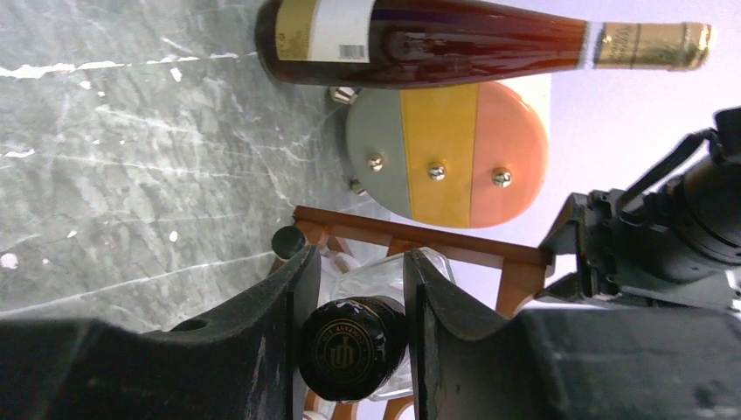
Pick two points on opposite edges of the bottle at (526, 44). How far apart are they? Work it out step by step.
Physical size ≈ 32.2 cm
Edges: (256, 44), (711, 44)
Size in pixels = 711 - 256 = 455 px
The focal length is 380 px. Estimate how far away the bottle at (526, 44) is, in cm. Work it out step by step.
Distance from the camera = focal length · physical size / size in pixels = 380 · 32.2 / 455 = 26.9 cm
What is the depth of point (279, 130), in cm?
37.0
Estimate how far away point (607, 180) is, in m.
0.609
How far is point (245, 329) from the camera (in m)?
0.069
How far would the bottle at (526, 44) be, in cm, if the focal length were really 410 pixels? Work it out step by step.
Distance from the camera = focal length · physical size / size in pixels = 410 · 32.2 / 455 = 29.0 cm
